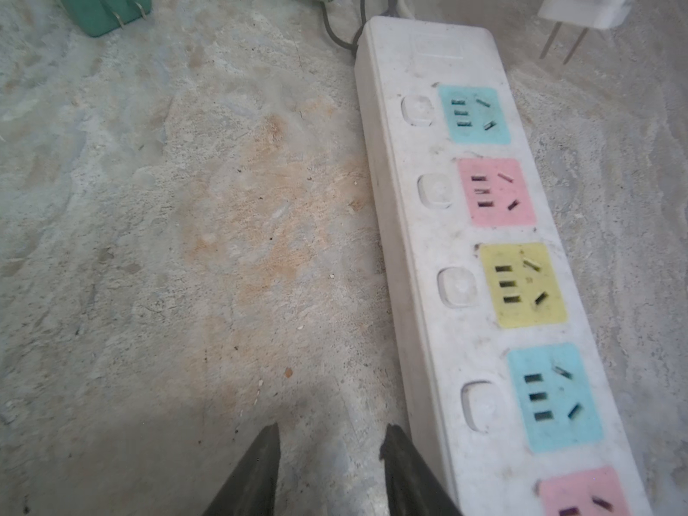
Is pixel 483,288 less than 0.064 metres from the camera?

Nope

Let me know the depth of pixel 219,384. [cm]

11.8

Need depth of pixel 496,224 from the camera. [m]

0.136

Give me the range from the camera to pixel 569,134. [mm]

213

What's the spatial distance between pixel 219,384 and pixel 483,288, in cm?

11.8

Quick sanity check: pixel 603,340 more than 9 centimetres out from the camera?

Yep

